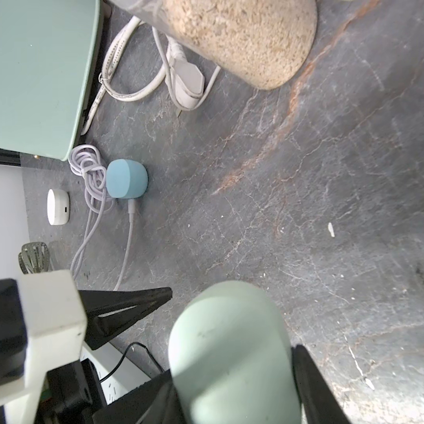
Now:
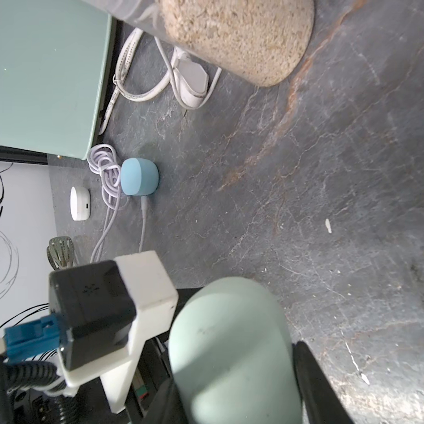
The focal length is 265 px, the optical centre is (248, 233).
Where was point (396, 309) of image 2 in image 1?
[401, 313]
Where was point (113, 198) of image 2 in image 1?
[97, 201]
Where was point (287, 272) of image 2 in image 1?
[288, 276]
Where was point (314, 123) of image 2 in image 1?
[317, 127]
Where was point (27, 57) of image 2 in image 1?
[7, 47]
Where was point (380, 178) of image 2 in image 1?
[384, 182]
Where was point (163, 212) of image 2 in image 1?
[153, 214]
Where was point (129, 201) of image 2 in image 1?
[114, 205]
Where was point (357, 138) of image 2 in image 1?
[360, 142]
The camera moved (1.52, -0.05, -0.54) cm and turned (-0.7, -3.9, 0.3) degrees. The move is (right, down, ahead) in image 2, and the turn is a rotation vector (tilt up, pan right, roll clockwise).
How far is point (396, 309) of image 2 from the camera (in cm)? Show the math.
Same point in image 1: (401, 313)
Lens distortion: small, but non-square pixels can throw off triangulation
Estimated depth ≈ 16.2 cm
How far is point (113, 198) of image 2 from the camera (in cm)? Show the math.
Same point in image 1: (97, 201)
Lens distortion: small
Corrected for the turn = (97, 201) rotated by (0.7, 3.9, -0.3) degrees = (120, 200)
Disparity in x = 120 − 113 = 7 px, too small to triangulate
Estimated depth ≈ 46.9 cm
